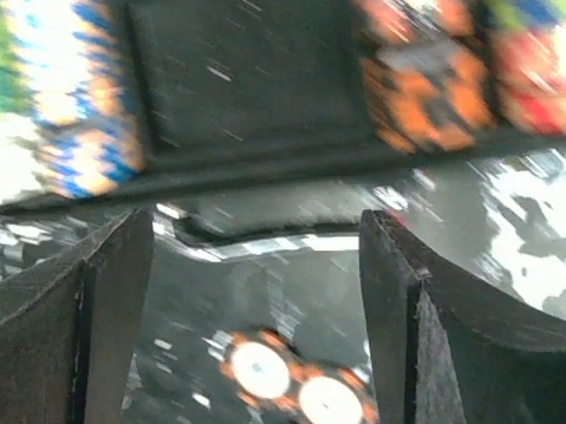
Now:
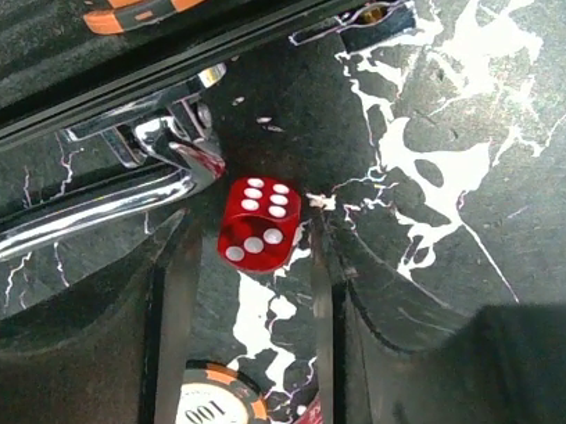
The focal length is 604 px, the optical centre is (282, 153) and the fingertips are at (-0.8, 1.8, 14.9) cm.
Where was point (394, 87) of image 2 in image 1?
[520, 220]
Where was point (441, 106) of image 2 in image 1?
[546, 238]
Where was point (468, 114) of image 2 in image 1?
[561, 245]
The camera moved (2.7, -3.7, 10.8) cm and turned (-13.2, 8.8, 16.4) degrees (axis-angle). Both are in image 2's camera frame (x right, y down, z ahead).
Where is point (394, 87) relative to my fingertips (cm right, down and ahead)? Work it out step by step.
Same point in image 1: (520, 220)
Lens distortion: small
Corrected for the turn = (520, 220) rotated by (13.2, -8.8, -16.4) degrees = (411, 27)
Disparity in y = 27 - 87 = -60 px
Pixels from centre = 27 - 153 = -126 px
Depth = (focal length * move down - pixels from centre * move ahead) / disparity = (604 * (-3.7) - (-126) * 10.8) / (-60) = (-2234.8 - (-1360.8)) / (-60) = -874 / (-60) = 14.6 cm
Right of the camera = (x - centre x) * depth / focal length = (394 - 282) * 14.6 / 604 = 2.7 cm
Down from the camera = (y - centre y) * depth / focal length = (87 - 153) * 14.6 / 604 = -1.6 cm
From the fingertips = (right, down, depth) - fingertips = (2.7, -1.6, 14.6) - (-0.8, 1.8, 14.9) = (3.5, -3.4, -0.3) cm
Between the fingers? no
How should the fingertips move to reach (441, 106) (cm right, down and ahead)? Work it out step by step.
Same point in image 1: (546, 238)
Lens distortion: small
Corrected for the turn = (546, 238) rotated by (13.2, -8.8, -16.4) degrees = (437, 37)
Disparity in y = 37 - 106 = -69 px
Pixels from centre = 37 - 153 = -116 px
Depth = (focal length * move down - pixels from centre * move ahead) / disparity = (604 * (-3.7) - (-116) * 10.8) / (-69) = (-2234.8 - (-1252.8)) / (-69) = -982 / (-69) = 14.2 cm
Right of the camera = (x - centre x) * depth / focal length = (441 - 282) * 14.2 / 604 = 3.7 cm
Down from the camera = (y - centre y) * depth / focal length = (106 - 153) * 14.2 / 604 = -1.1 cm
From the fingertips = (right, down, depth) - fingertips = (3.7, -1.1, 14.2) - (-0.8, 1.8, 14.9) = (4.5, -2.9, -0.7) cm
Between the fingers? no
